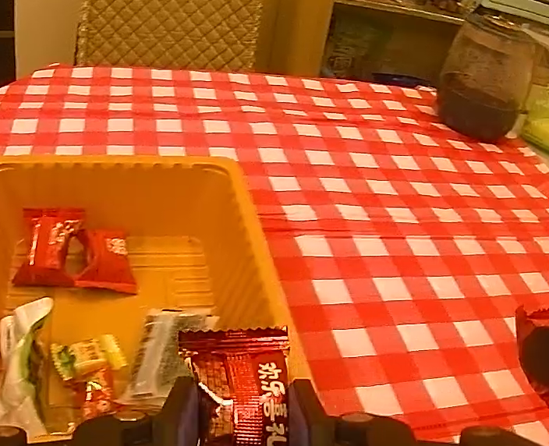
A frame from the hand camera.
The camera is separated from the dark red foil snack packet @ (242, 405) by 14 centimeters.
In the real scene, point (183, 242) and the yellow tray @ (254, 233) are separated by 10 centimeters, point to point.
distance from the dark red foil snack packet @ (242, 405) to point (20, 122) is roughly 57 centimeters
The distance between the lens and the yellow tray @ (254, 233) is 41 centimeters.
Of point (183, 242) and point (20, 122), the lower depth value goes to point (183, 242).
